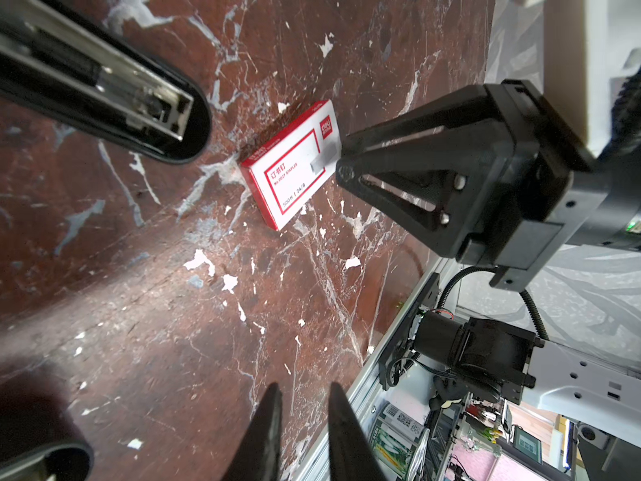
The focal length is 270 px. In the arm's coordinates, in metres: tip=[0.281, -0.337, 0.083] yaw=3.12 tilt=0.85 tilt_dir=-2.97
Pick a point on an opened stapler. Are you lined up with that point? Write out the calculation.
Opened stapler: pixel (85, 84)
Going straight down, the gripper lands at: (194, 317)
Error right in the image ≈ -0.032 m
Error up in the image ≈ 0.091 m
Image right, in the arm's axes = (cos(yaw), sin(yaw)) = (cos(3.12), sin(3.12)) = (-1.000, 0.022)
Image up, in the arm's axes = (-sin(yaw), cos(yaw)) = (-0.022, -1.000)
Move = error right × image right + error up × image up = -0.032 × (-1.000, 0.022) + 0.091 × (-0.022, -1.000) = (0.030, -0.092) m
Target = tip + move = (0.281, -0.337) + (0.030, -0.092) = (0.311, -0.429) m
Distance to move = √(0.030² + (-0.092)²) = 0.097 m
Lined up (within 0.02 m)? 0.097 ≥ 0.02, so no
